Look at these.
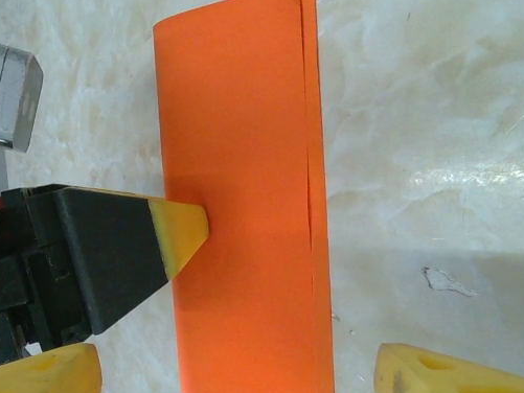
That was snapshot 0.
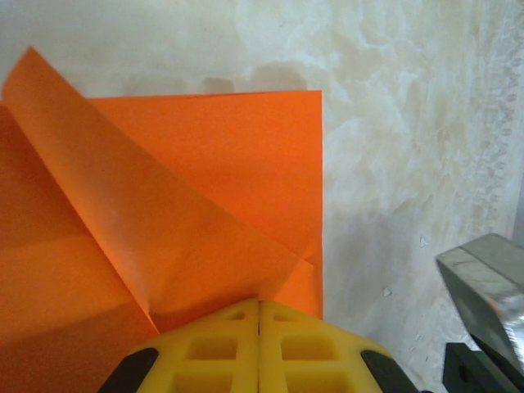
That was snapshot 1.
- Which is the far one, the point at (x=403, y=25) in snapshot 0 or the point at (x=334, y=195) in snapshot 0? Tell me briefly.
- The point at (x=334, y=195) in snapshot 0 is more distant.
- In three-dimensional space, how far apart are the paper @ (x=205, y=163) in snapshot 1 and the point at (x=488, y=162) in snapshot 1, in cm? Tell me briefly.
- Best guess: 33.7 cm.
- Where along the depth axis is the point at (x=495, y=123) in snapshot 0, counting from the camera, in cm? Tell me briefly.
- The depth is 12.3 cm.
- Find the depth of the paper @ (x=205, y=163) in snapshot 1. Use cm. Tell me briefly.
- Around 7.4 cm.
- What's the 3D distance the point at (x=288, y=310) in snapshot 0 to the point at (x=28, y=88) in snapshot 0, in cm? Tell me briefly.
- Around 15.0 cm.
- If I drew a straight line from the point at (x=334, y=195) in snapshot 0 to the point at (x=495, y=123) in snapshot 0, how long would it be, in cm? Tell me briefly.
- ~6.2 cm
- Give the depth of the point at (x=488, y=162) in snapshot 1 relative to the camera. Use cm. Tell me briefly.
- I'd say 31.1 cm.
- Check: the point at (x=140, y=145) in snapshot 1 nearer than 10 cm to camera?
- yes
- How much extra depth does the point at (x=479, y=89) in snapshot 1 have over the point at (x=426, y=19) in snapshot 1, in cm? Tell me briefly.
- Around 9.1 cm, I think.
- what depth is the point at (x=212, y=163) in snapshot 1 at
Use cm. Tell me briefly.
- Estimated at 7.5 cm.
